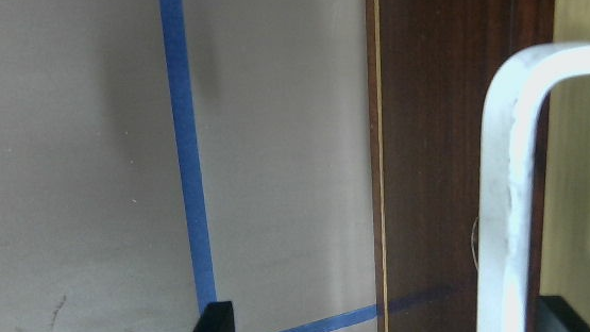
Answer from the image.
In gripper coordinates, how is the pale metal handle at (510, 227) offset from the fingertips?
That's 0.032 meters right, 0.035 meters up and 0.025 meters back.

